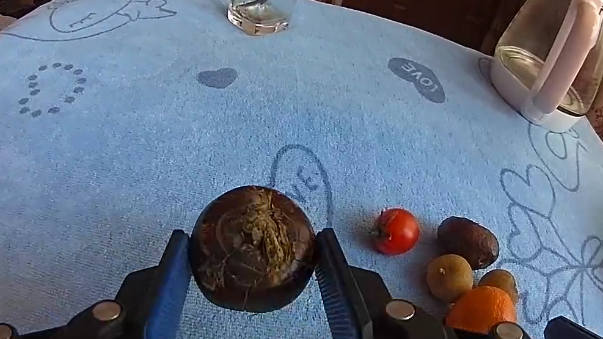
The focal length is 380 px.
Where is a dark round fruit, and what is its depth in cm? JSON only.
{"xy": [251, 251], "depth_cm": 10.6}
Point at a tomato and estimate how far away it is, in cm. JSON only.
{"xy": [397, 229], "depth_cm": 18.9}
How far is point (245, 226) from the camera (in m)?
0.109
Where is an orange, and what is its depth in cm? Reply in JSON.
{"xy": [486, 306], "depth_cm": 14.5}
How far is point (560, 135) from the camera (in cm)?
34.9
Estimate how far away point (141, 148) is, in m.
0.227
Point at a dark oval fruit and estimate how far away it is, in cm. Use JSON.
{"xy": [462, 237], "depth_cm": 18.4}
